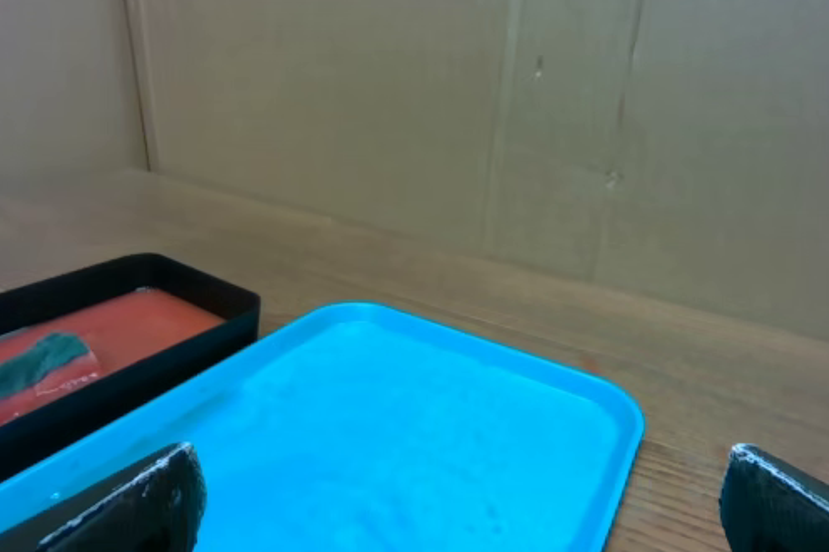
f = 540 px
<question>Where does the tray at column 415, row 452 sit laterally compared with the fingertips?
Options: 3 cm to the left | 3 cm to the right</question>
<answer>3 cm to the left</answer>
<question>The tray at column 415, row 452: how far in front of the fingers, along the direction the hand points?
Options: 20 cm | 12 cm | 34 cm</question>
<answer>20 cm</answer>
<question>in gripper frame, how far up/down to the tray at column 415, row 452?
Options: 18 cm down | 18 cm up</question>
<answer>18 cm down</answer>
